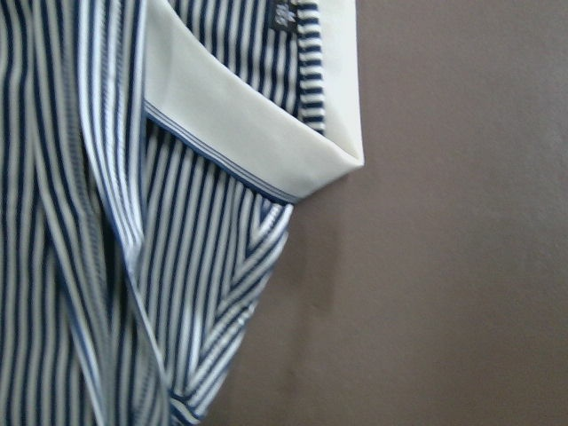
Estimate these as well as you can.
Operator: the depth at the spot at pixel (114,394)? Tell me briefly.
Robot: It's roughly 19.6cm from the lens.
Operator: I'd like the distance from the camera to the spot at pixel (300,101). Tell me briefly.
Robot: Its depth is about 20.2cm.
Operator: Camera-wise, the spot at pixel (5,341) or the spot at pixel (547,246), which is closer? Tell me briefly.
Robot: The spot at pixel (5,341), it seems.
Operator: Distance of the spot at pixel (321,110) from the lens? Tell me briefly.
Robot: 20.1cm, roughly.
